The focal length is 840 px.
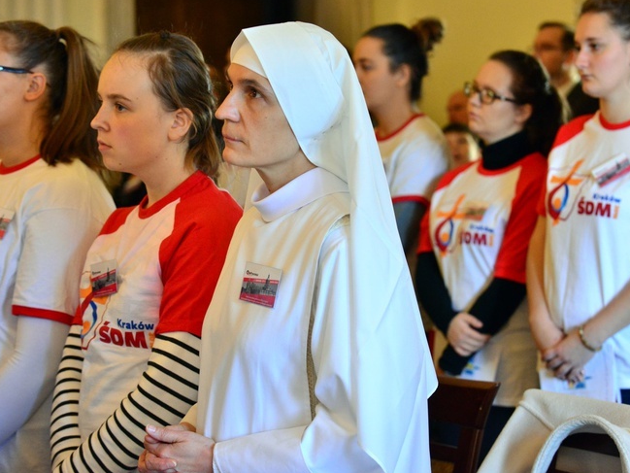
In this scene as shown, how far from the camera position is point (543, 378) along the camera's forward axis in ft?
8.69

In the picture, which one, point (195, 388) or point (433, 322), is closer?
point (195, 388)

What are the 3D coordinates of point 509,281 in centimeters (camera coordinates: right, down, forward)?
(65, 15, 281)

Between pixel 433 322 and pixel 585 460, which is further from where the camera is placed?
pixel 433 322

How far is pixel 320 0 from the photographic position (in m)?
5.81

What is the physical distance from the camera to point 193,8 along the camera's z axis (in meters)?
5.39

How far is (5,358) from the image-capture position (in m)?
2.20

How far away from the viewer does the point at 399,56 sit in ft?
11.5

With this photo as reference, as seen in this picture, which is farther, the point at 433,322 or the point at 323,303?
the point at 433,322

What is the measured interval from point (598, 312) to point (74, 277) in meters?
1.52

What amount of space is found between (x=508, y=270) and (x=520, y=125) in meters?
0.55

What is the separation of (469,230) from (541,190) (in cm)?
28

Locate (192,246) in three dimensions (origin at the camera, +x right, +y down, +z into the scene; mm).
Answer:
(-264, 21, 1826)

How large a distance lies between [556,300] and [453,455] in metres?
0.82

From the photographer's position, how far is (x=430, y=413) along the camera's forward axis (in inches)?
74.0

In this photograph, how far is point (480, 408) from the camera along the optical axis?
1808 mm

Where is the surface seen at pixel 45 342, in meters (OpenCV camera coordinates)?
(-0.68, 0.27, 2.14)

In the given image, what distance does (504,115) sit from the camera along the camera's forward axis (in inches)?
118

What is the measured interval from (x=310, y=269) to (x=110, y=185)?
46.9 inches

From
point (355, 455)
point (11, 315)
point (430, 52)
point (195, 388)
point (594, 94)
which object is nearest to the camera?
point (355, 455)

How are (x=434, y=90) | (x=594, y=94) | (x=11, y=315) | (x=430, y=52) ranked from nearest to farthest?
(x=11, y=315) → (x=594, y=94) → (x=430, y=52) → (x=434, y=90)

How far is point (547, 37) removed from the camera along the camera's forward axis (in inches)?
166

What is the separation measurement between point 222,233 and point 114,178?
81 cm
